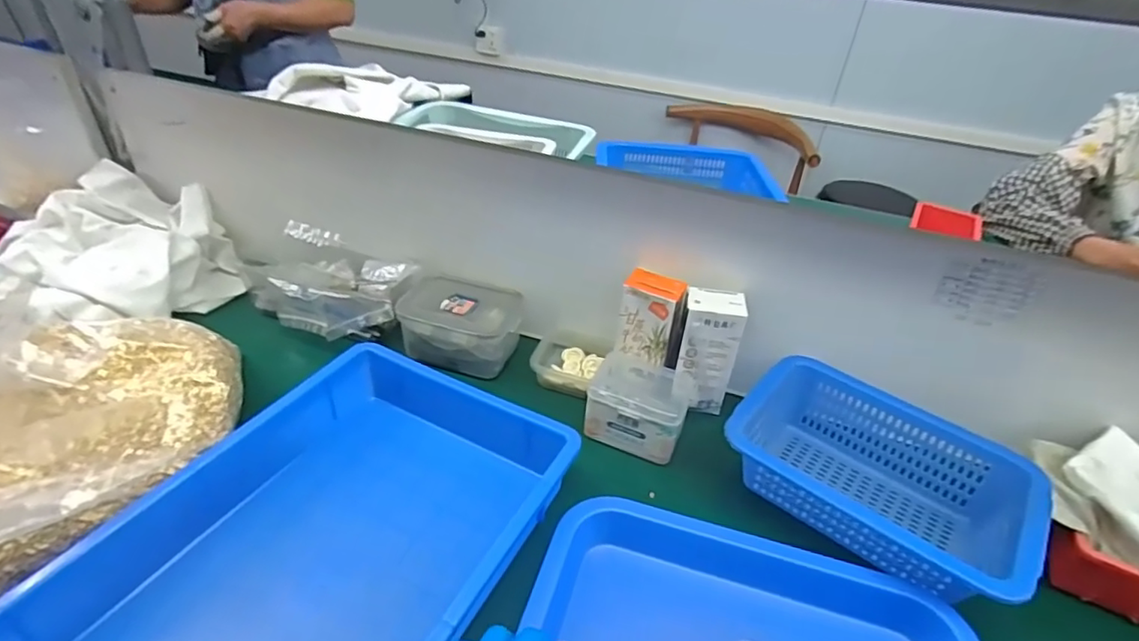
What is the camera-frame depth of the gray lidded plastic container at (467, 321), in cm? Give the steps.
Edge pixels: (394, 310), (519, 337)
Physical size parallel to the image plane ≈ 14.1 cm
Size in the image = √((519 - 394)² + (337 - 310)²) = 128 px
Focal length ≈ 570 px
Depth = focal length · physical size / size in the image = 570 · 14.1 / 128 = 62.8 cm
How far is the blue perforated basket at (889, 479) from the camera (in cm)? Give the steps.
Edge pixels: (731, 414), (1044, 561)
Physical size parallel to the image plane ≈ 29.8 cm
Size in the image = √((1044 - 731)² + (561 - 414)²) = 346 px
Depth = focal length · physical size / size in the image = 570 · 29.8 / 346 = 49.1 cm
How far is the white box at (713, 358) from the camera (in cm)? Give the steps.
Edge pixels: (719, 290), (701, 412)
Physical size parallel to the image plane ≈ 12.2 cm
Size in the image = √((719 - 701)² + (412 - 290)²) = 123 px
Depth = focal length · physical size / size in the image = 570 · 12.2 / 123 = 56.5 cm
